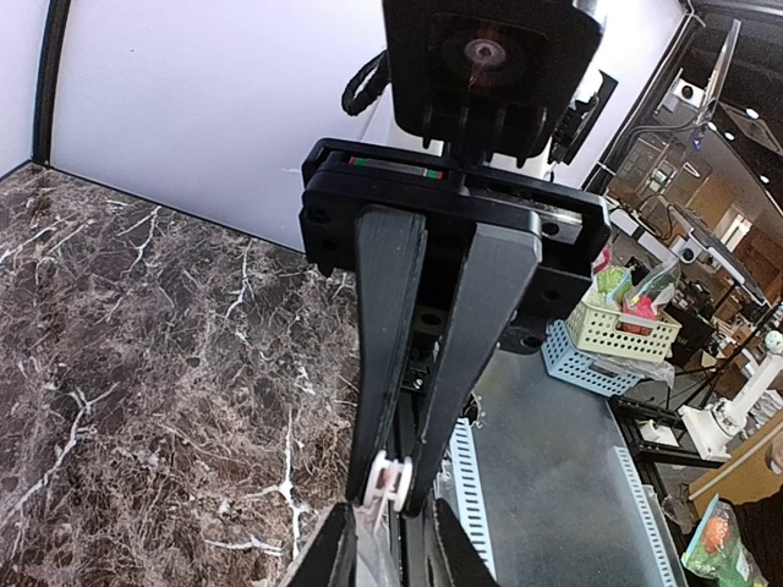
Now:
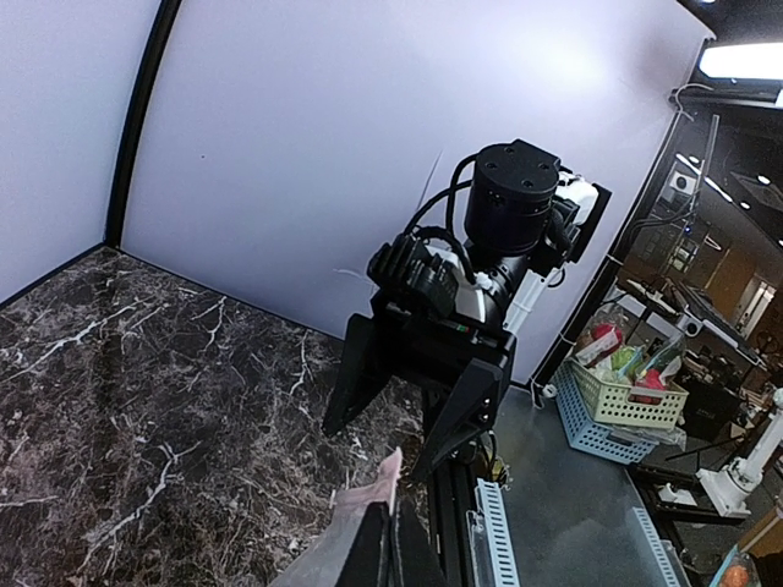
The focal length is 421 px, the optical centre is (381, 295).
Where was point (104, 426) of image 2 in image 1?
[10, 374]
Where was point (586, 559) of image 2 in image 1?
[565, 509]
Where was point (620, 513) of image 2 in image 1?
[601, 453]
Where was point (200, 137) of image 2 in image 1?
[128, 29]
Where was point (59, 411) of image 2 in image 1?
out of view
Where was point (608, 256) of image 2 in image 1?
[599, 164]
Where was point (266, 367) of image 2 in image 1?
[199, 285]
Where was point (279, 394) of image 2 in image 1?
[213, 317]
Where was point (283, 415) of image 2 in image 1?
[216, 343]
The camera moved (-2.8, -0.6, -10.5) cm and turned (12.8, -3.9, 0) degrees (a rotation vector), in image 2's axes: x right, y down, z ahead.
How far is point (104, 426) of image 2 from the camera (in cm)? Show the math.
In image 1: (10, 374)
Lens distortion: too large to triangulate
Depth ≈ 41.3 cm
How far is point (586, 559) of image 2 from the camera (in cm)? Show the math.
In image 1: (565, 509)
Lens distortion: too large to triangulate
Depth ≈ 50.3 cm
